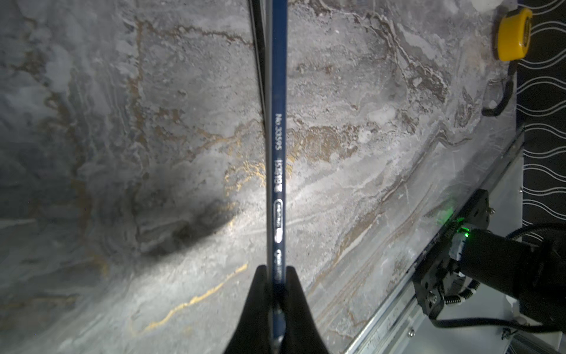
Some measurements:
Comparing the surface at x=370, y=45 with the surface at x=463, y=200, the nearer to the camera is the surface at x=370, y=45.
The surface at x=249, y=286 sits 13.7 centimetres from the camera.
The estimated depth of the surface at x=427, y=25 from the camera is 19.8 centimetres.
The surface at x=125, y=275 sits 10.2 centimetres from the camera.
The surface at x=66, y=80 appears at a camera distance of 8.3 centimetres.
The camera is separated from the surface at x=295, y=98 by 13.6 centimetres.
